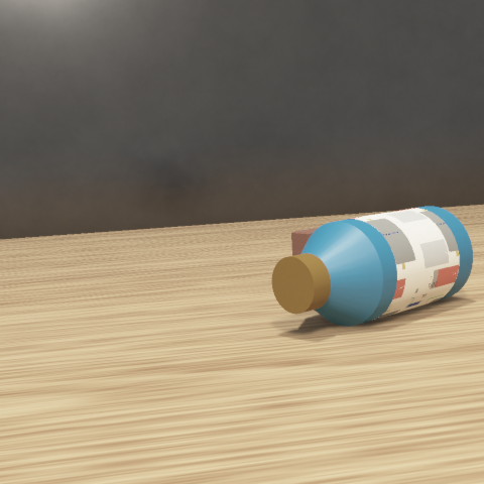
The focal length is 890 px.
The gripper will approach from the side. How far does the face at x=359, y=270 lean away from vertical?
About 11°
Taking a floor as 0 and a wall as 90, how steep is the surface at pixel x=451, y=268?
About 81°
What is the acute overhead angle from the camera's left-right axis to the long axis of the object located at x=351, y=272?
About 44°
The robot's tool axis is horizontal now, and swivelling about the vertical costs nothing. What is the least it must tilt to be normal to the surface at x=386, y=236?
About 44°
